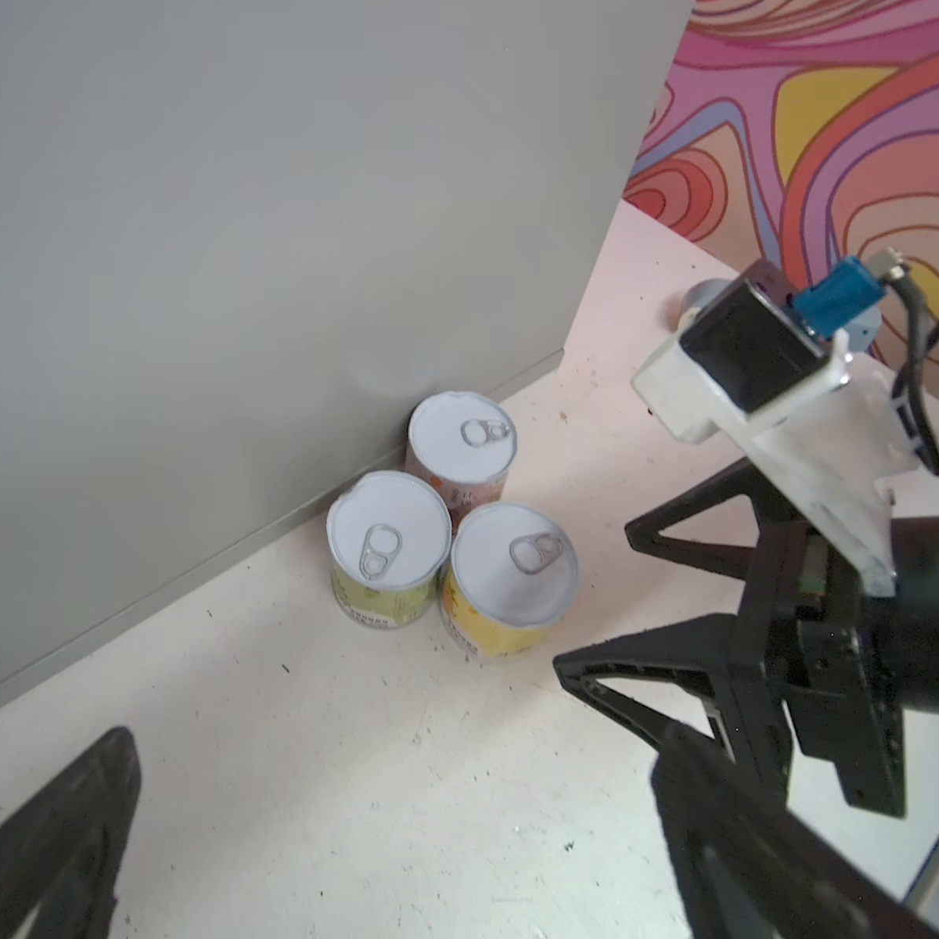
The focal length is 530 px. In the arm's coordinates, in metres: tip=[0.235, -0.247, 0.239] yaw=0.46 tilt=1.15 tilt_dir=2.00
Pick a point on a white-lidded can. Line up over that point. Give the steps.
White-lidded can: at (386, 519)
Spot straight below the gripper: (359, 866)
Gap right in the picture ~ 0.009 m
Gap up in the picture ~ 0.155 m
Picture right, in the arm's axes = (cos(yaw), sin(yaw)) = (cos(0.46), sin(0.46)) = (0.896, 0.444)
Picture up, in the arm's axes = (-sin(yaw), cos(yaw)) = (-0.444, 0.896)
Move = gap right * picture right + gap up * picture up = 0.009 * (0.896, 0.444) + 0.155 * (-0.444, 0.896) = (-0.061, 0.143) m
Target = tip + move = (0.235, -0.247) + (-0.061, 0.143) = (0.174, -0.104) m
Length of the move = sqrt((-0.061)**2 + 0.143**2) = 0.155 m
Lined up before the move (within 0.02 m)? 0.155 >= 0.02, so no
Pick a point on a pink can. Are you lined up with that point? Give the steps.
Pink can: at (460, 455)
Spot straight below the gripper: (359, 866)
Gap right in the picture ~ 0.057 m
Gap up in the picture ~ 0.203 m
Picture right, in the arm's axes = (cos(yaw), sin(yaw)) = (cos(0.46), sin(0.46)) = (0.896, 0.444)
Picture up, in the arm's axes = (-sin(yaw), cos(yaw)) = (-0.444, 0.896)
Move = gap right * picture right + gap up * picture up = 0.057 * (0.896, 0.444) + 0.203 * (-0.444, 0.896) = (-0.039, 0.207) m
Target = tip + move = (0.235, -0.247) + (-0.039, 0.207) = (0.196, -0.040) m
Length of the move = sqrt((-0.039)**2 + 0.207**2) = 0.211 m
Lined up (within 0.02 m)? 0.211 >= 0.02, so no
